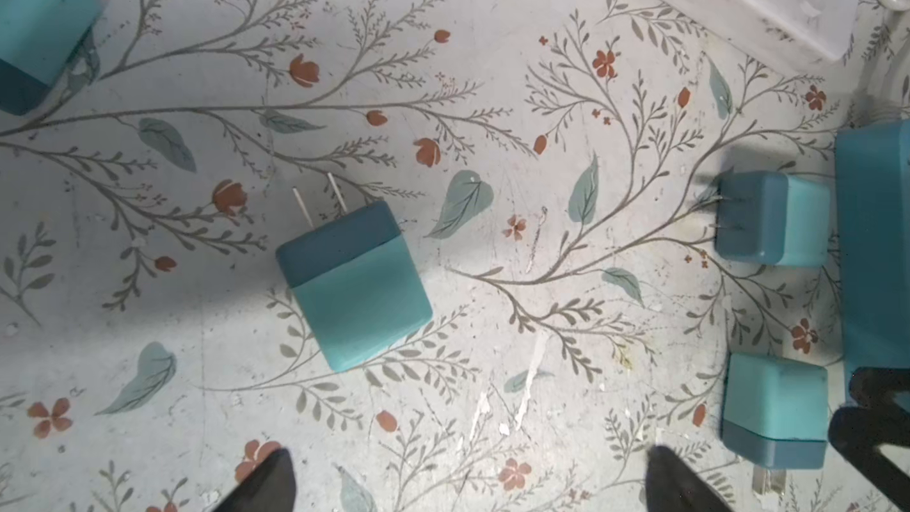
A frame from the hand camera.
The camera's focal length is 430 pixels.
(1) the depth at the teal cube-shaped plastic plug @ (351,285)? Answer in a sentence.
Solution: It's 0.147 meters away.
(2) Is the teal cube-shaped plastic plug @ (351,285) located on the left relative to the gripper in this image? Write 1 for yes and 0 for no.
Solution: 1
